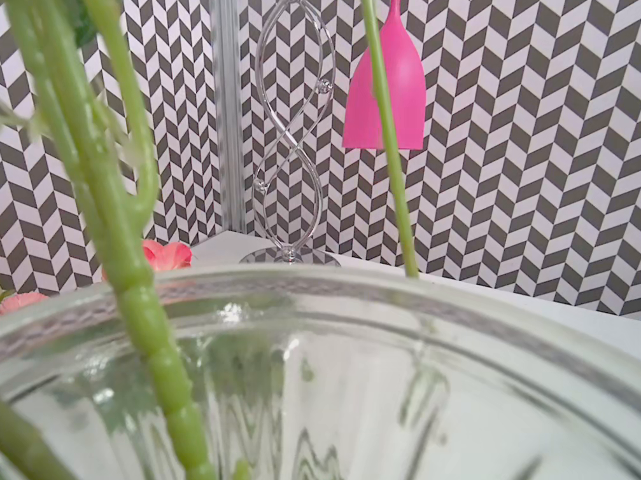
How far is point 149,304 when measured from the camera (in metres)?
0.060

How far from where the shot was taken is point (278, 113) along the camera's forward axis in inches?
29.68

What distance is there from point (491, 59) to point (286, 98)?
29.4 cm

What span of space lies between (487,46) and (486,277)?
30.9cm

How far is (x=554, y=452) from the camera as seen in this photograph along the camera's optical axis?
0.311 ft

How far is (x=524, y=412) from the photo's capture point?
0.324ft

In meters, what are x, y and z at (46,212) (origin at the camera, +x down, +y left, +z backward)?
(-0.033, 0.334, -0.471)

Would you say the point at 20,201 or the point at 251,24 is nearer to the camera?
the point at 20,201

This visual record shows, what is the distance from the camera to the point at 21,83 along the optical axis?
16.79 inches

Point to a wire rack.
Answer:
(286, 82)

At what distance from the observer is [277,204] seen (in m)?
0.805

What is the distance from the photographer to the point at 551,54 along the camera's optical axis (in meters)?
0.616

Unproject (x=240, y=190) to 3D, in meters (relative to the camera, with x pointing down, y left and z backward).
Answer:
(-0.087, 0.158, -0.819)

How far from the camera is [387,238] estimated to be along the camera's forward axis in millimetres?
759

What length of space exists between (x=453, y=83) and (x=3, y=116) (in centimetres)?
57.1

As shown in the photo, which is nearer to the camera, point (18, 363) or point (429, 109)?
point (18, 363)

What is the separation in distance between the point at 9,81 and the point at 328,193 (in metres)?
0.501

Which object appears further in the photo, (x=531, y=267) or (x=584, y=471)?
(x=531, y=267)
